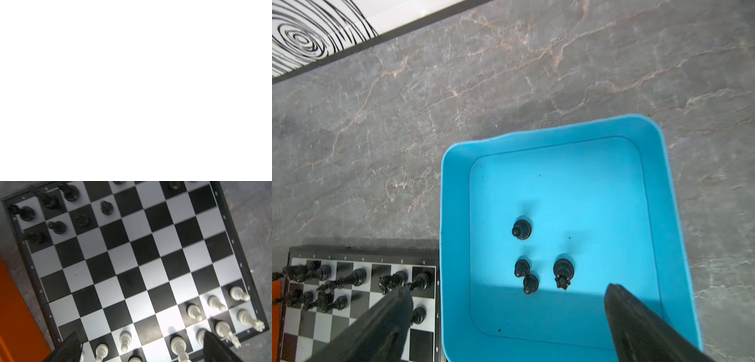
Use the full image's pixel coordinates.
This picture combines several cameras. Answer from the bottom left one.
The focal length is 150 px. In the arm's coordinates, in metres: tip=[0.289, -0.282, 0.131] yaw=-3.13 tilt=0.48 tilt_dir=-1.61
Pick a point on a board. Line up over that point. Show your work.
Board: at (138, 260)
Going straight down, the gripper lands at: (138, 294)
Gap right in the image ≈ 0.000 m
Gap up in the image ≈ 0.043 m
Image right, in the arm's axes = (cos(yaw), sin(yaw)) = (cos(-3.13), sin(-3.13)) = (-1.000, -0.012)
Image up, in the arm's axes = (-sin(yaw), cos(yaw)) = (0.012, -1.000)
Move = gap right × image right + gap up × image up = 0.000 × (-1.000, -0.012) + 0.043 × (0.012, -1.000) = (0.001, -0.043) m
New position = tip + move = (0.289, -0.282) + (0.001, -0.043) = (0.290, -0.325) m
Distance to move = √(0.001² + (-0.043)²) = 0.043 m
Lined up to begin with (within 0.02 m)? 0.043 ≥ 0.02, so no
